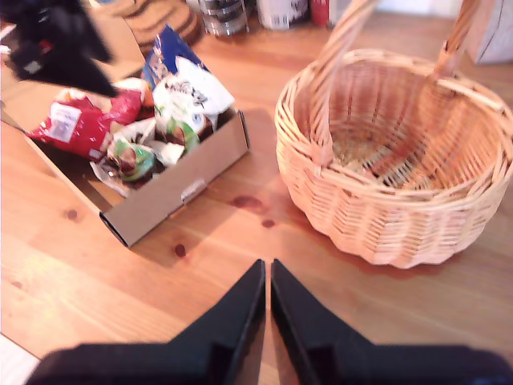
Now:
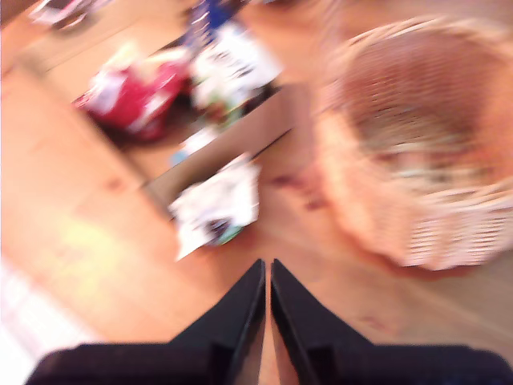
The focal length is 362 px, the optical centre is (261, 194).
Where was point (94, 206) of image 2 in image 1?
[52, 235]
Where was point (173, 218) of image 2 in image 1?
[134, 243]
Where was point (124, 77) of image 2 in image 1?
[81, 107]
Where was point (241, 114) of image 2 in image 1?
[199, 140]
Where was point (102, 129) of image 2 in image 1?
[61, 158]
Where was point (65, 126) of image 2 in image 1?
[21, 156]
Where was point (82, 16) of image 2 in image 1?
hidden
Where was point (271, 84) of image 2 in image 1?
[226, 112]
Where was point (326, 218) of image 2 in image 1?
[283, 234]
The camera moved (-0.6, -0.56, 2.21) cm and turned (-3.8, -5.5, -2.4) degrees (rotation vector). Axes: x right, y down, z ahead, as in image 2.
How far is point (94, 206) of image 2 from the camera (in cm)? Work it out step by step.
Same point in image 1: (52, 235)
Lens distortion: small
Without the rotation = (52, 235) rotated by (3.8, 5.5, 2.4) degrees = (96, 202)
Disparity in y = 202 - 206 = -4 px, too small to triangulate
Depth by eye ~ 43.9 cm
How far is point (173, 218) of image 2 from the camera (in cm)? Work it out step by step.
Same point in image 1: (134, 243)
Lens distortion: small
Without the rotation = (134, 243) rotated by (3.8, 5.5, 2.4) degrees = (171, 213)
Disparity in y = 213 - 218 = -5 px, too small to triangulate
Depth by eye ~ 40.7 cm
